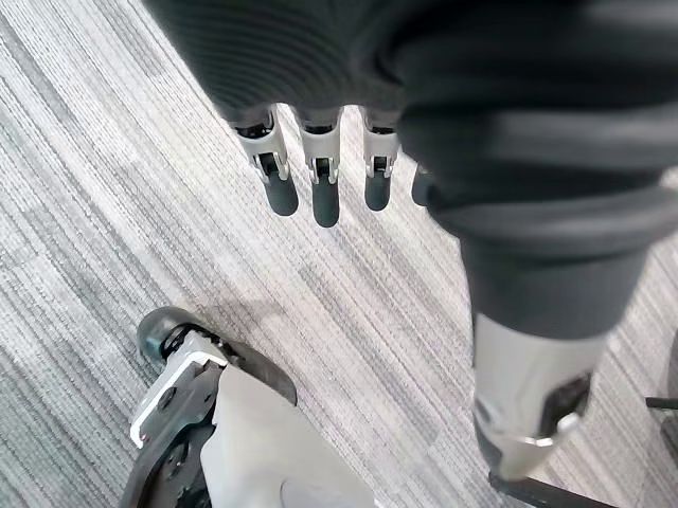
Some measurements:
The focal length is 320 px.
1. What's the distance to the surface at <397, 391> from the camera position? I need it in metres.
around 0.47 metres
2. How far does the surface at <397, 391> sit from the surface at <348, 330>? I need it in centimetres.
around 12 centimetres
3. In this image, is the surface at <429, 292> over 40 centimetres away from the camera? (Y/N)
Y
